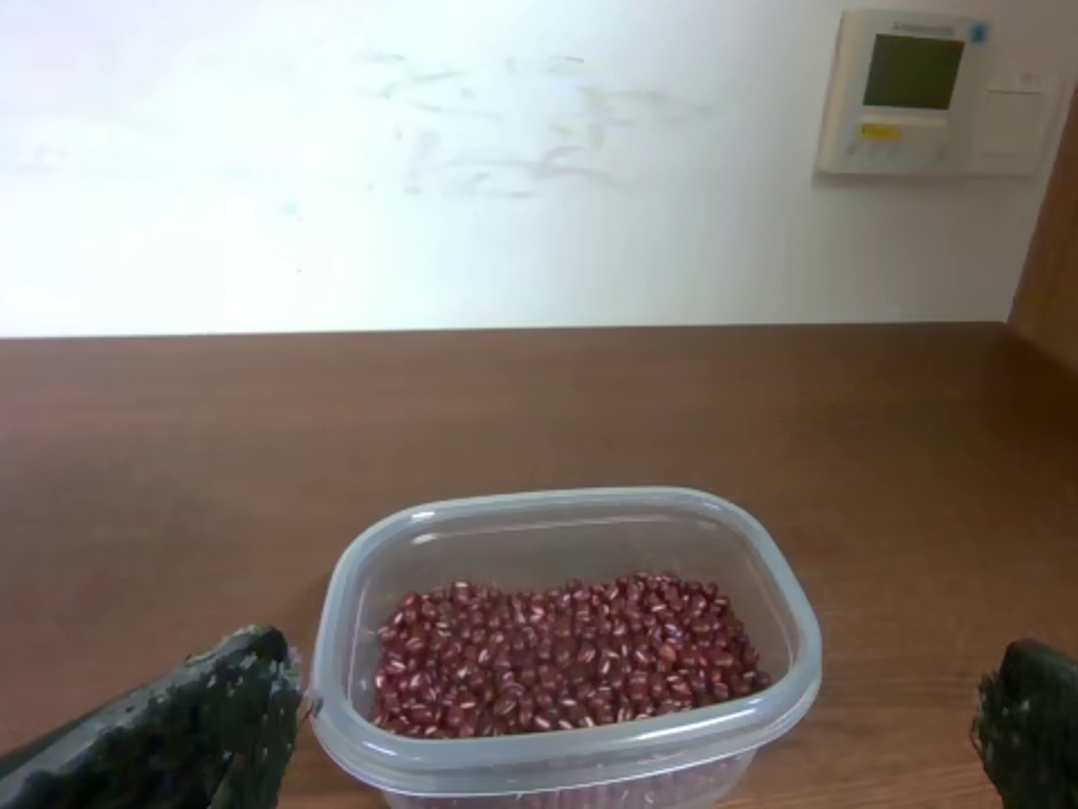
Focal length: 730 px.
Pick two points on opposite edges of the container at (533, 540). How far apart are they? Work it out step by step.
Physical size: about 16.1 cm
Edge pixels: (315, 648), (820, 648)
Size in pixels = 820 - 315 = 505 px
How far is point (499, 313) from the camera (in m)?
0.620
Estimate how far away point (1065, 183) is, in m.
0.669
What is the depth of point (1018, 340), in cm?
70.1
